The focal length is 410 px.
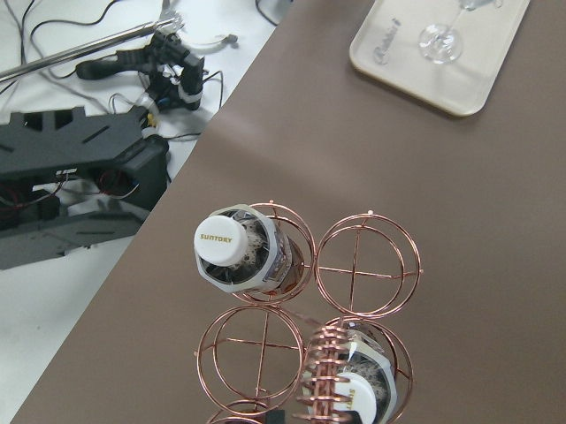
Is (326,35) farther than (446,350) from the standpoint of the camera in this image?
Yes

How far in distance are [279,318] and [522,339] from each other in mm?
309

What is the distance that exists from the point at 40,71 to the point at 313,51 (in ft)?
1.71

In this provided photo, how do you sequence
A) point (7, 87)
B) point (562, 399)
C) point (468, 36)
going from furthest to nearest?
point (7, 87) → point (468, 36) → point (562, 399)

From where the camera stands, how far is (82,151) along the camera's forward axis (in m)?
0.60

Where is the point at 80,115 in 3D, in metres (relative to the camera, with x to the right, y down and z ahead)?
(-0.315, -0.154, 0.636)

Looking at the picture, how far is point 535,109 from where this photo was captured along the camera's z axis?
1.938 ft

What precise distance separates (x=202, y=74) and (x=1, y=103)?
0.39m

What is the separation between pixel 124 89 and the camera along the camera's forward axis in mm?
754

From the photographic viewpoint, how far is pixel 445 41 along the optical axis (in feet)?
2.02

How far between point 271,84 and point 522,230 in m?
0.40

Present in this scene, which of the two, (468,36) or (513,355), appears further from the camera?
(468,36)

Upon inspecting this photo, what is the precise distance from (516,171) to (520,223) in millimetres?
74

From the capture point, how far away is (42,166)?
0.58 m

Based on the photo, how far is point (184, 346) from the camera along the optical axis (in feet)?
1.73

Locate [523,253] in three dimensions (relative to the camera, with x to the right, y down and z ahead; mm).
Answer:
(319, 51, 544)

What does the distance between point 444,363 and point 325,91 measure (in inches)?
15.87

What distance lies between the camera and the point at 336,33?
625 mm

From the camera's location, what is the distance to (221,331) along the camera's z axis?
530 mm

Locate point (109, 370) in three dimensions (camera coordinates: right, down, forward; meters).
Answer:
(-0.221, 0.199, 0.522)

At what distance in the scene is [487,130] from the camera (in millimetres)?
585

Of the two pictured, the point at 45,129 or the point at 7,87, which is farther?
the point at 7,87

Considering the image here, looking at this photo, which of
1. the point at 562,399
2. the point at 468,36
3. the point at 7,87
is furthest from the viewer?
the point at 7,87
